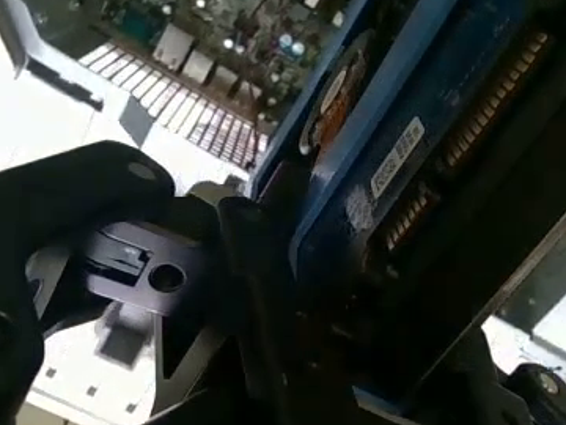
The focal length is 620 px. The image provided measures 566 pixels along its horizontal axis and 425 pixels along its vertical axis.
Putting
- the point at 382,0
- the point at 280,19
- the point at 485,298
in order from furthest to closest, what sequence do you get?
the point at 280,19
the point at 382,0
the point at 485,298

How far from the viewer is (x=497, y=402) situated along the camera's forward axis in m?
0.10

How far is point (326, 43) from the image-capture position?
1.325 feet

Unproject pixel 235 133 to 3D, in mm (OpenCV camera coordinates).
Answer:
(-27, -45, 359)

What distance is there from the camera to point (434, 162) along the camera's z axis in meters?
0.10

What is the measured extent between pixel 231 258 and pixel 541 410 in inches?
2.48

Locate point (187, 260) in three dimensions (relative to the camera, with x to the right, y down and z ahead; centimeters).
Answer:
(-1.6, 0.8, 10.5)

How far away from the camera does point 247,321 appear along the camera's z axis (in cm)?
8.8

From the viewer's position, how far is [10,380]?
0.07 metres

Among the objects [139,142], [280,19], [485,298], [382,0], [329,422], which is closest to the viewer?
[329,422]

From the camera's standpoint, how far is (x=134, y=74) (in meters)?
0.35

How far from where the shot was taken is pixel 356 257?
106 mm

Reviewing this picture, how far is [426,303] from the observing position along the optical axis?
0.10m

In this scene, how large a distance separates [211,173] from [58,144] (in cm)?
22.8

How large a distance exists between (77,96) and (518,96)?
246mm

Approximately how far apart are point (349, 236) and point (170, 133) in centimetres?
18.8

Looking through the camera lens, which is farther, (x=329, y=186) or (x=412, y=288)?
(x=329, y=186)

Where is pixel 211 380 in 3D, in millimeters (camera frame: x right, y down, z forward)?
(-11, 25, 92)

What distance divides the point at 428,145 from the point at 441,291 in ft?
0.08

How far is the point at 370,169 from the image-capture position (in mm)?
116

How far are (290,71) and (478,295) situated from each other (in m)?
0.34

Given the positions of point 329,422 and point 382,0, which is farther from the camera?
point 382,0

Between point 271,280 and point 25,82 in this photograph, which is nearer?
point 271,280
